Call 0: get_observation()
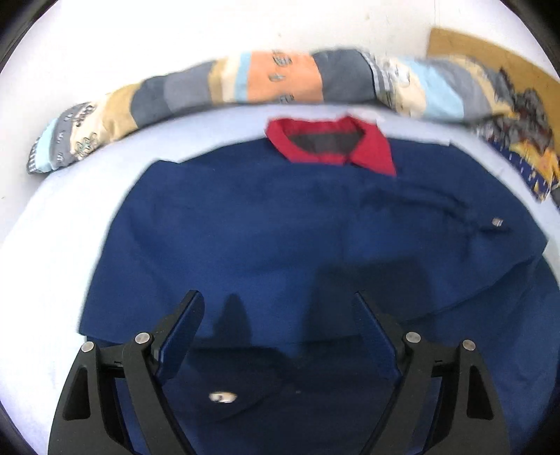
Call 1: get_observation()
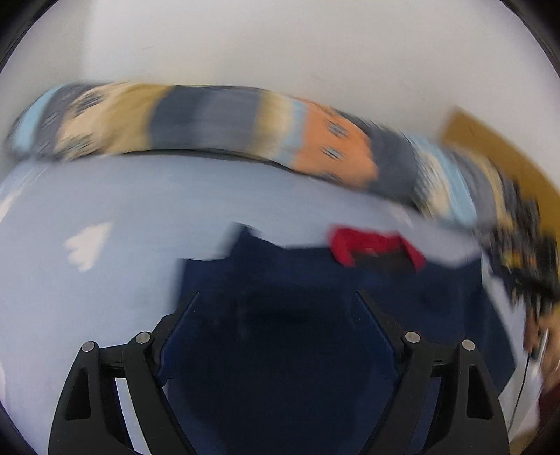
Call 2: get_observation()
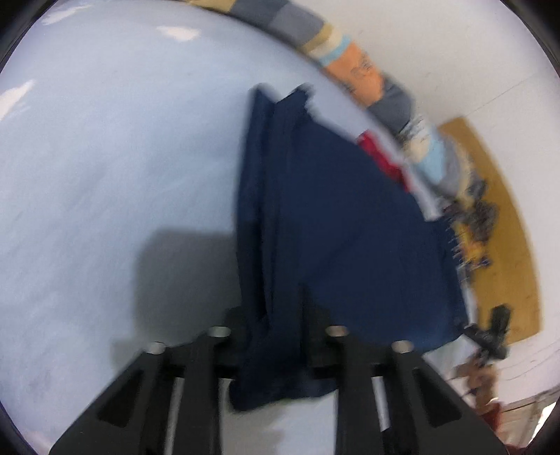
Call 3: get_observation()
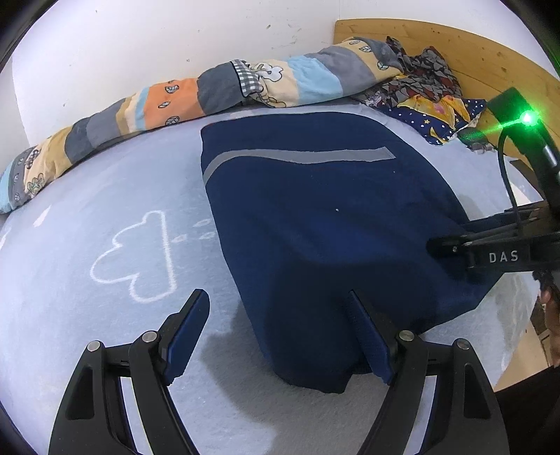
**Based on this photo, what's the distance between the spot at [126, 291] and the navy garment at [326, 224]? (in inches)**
7.3 in.

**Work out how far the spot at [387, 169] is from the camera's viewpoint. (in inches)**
8.0 in.

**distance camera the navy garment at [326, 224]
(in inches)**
6.0 in.

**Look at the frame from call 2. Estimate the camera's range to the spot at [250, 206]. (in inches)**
5.5 in.

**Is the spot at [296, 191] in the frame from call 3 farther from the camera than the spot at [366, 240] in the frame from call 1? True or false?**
False.

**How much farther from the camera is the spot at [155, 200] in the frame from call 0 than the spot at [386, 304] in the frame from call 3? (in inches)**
3.1 in.

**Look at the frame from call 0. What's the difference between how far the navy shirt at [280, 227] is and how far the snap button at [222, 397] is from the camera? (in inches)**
2.6 in.

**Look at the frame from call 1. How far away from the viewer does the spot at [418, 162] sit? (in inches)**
15.4 in.

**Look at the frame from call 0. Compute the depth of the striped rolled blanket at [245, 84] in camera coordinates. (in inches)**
15.2 in.

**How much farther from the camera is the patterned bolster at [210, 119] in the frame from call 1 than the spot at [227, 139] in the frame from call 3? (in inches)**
3.8 in.

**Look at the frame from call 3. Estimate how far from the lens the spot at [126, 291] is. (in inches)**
6.3 in.

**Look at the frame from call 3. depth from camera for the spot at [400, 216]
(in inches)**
6.5 in.

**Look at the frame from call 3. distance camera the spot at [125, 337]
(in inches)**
5.2 in.

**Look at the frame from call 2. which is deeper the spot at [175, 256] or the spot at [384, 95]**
The spot at [384, 95].

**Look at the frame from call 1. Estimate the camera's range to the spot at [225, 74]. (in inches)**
26.3 in.

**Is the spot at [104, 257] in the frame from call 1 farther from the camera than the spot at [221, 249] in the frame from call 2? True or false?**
True.

